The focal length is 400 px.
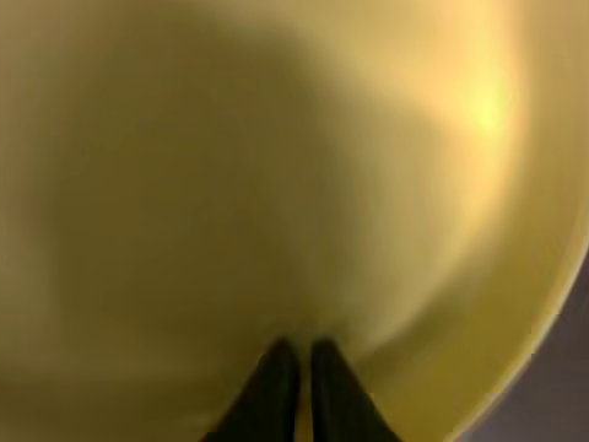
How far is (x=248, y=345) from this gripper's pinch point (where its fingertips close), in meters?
0.013

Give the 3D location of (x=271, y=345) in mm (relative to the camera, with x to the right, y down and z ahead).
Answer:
(-5, 30, 97)

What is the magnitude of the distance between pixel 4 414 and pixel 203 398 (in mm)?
45

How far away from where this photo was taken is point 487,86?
0.328 ft

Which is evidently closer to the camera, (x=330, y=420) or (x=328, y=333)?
(x=330, y=420)

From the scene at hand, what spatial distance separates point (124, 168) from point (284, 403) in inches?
2.47

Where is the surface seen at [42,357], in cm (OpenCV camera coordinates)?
(-5.9, 3.2, 9.3)

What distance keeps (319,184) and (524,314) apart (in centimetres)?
6.6

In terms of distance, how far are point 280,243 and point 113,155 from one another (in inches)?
1.74

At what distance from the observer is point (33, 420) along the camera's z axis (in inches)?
3.67

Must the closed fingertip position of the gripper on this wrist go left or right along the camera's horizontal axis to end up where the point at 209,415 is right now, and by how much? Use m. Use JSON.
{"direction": "left", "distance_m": 0.022}

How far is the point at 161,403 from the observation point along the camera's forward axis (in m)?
0.098

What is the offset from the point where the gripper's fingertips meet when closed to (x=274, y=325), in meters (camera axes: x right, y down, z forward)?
(-0.005, -0.008, 0.004)

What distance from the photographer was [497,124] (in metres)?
0.102

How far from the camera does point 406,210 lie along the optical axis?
0.331 feet

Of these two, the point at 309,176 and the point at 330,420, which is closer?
the point at 330,420

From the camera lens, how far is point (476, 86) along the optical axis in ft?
0.327

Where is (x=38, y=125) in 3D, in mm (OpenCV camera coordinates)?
(-57, -21, 89)

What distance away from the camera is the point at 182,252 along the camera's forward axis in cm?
9.7

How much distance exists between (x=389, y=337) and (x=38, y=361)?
3.37 inches

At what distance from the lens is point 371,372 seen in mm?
105

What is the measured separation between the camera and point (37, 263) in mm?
92

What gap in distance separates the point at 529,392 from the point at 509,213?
51 millimetres
